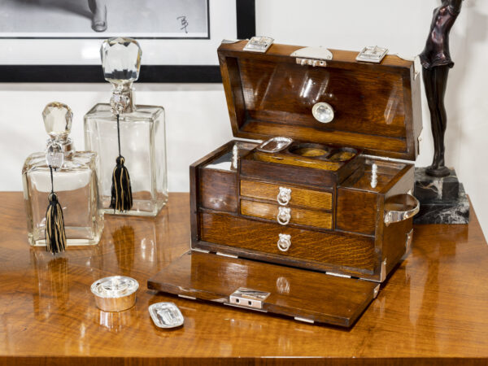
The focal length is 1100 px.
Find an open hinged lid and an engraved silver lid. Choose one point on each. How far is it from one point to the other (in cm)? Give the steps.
Open hinged lid: at (266, 287), depth: about 160.0 cm
Engraved silver lid: at (115, 293), depth: about 156.7 cm
Difference across the image: about 21.7 cm
Depth difference = 160.0 - 156.7 = 3.3 cm
Straight-line distance = sqrt(difference across the image^2 + depth difference^2) = sqrt(21.7^2 + 3.3^2) = 21.9 cm
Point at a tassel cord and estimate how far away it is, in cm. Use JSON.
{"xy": [120, 181], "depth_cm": 184.9}
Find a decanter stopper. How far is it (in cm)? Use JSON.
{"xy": [121, 70], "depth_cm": 181.6}
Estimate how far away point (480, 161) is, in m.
2.005
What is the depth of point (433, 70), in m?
1.802
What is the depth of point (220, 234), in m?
1.725
